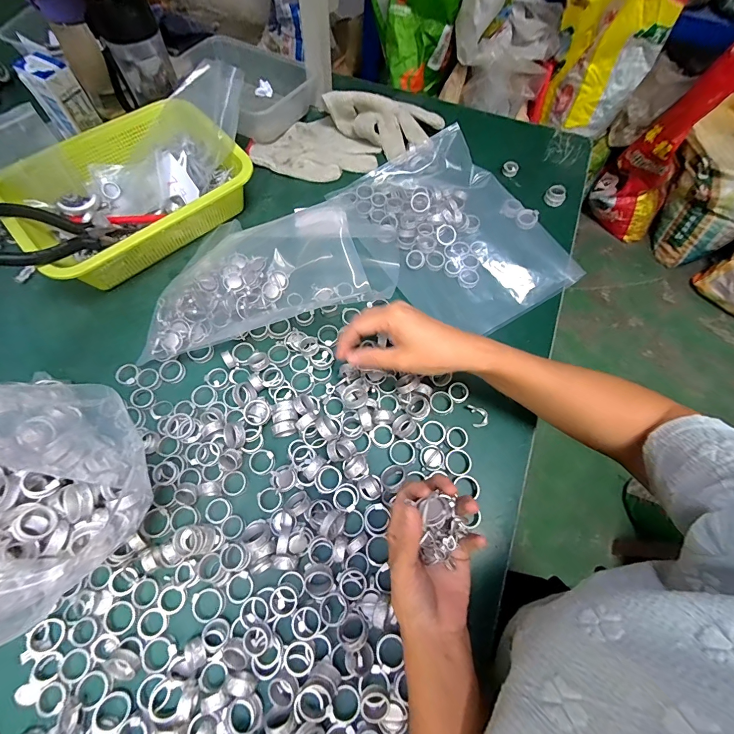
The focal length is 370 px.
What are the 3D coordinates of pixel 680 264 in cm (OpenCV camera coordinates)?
(125.2, -40.9, 148.1)

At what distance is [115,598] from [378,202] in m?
0.546

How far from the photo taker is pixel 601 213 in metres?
1.526

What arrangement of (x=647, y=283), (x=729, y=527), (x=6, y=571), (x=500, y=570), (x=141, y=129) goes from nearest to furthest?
(x=729, y=527) < (x=6, y=571) < (x=500, y=570) < (x=141, y=129) < (x=647, y=283)

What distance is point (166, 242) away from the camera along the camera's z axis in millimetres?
466

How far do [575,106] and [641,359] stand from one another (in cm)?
89.5

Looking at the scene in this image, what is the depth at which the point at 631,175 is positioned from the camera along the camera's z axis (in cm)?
135.4

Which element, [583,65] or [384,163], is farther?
[583,65]

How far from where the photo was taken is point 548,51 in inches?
50.76

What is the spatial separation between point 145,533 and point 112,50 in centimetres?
56.8

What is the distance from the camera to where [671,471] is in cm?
28.7

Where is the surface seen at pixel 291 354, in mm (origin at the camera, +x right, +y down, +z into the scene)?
(-89, -15, 440)

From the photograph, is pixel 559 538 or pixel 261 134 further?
pixel 559 538

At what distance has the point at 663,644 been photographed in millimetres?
193

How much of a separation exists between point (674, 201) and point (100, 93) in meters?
1.811

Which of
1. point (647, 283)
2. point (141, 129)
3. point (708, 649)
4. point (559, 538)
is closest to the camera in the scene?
point (708, 649)

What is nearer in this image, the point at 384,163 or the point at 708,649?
the point at 708,649

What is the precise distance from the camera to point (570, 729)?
19.8cm

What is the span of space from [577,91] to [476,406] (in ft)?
4.486

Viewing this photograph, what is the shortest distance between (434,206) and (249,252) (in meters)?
0.265

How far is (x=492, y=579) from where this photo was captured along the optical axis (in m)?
0.359

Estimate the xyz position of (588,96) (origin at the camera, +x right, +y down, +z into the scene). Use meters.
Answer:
(0.722, -0.882, 1.208)

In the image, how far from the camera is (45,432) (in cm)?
29.7
